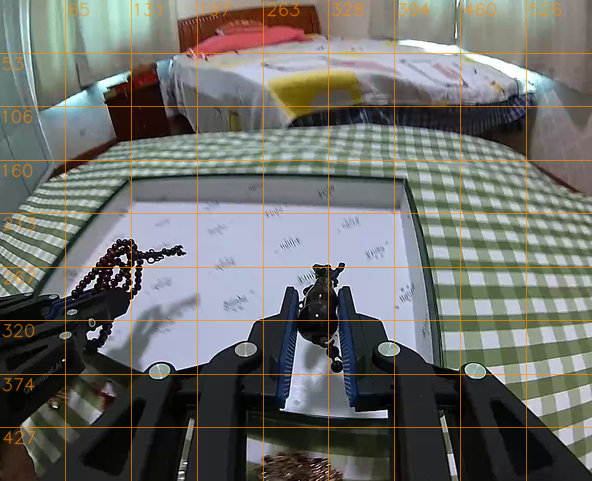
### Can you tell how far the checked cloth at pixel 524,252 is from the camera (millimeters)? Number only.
209

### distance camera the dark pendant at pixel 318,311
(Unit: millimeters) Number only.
105

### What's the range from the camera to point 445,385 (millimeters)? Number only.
61

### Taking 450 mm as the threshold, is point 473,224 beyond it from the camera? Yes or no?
no

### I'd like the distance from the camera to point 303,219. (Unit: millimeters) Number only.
270

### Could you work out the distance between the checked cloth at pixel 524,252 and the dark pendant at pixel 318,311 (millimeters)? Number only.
238

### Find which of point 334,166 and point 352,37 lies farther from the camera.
point 352,37

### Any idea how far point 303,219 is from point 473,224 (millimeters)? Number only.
174

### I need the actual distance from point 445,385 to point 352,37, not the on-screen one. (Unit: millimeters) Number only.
2664

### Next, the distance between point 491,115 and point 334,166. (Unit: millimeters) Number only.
1034

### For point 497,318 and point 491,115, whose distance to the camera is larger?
point 491,115

